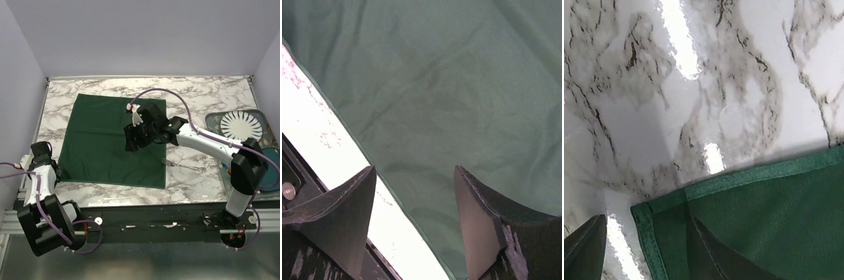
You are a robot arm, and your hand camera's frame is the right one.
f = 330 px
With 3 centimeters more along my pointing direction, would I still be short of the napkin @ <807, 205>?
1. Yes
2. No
2

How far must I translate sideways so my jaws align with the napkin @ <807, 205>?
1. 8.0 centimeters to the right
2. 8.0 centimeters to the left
1

